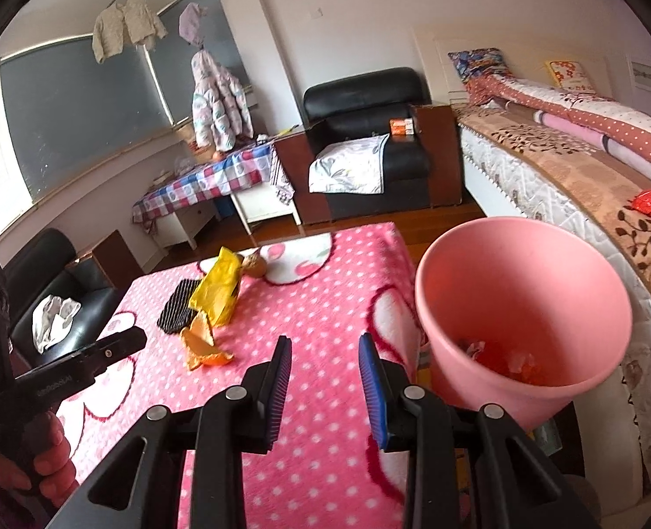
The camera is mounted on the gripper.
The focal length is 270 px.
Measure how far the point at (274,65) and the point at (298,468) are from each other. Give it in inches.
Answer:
82.9
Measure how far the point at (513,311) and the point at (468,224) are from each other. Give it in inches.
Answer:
5.8
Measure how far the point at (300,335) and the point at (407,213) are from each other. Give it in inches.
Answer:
49.0
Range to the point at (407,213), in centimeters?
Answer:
136.8
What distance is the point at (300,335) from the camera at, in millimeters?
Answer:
262
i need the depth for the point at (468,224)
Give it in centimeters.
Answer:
26.9
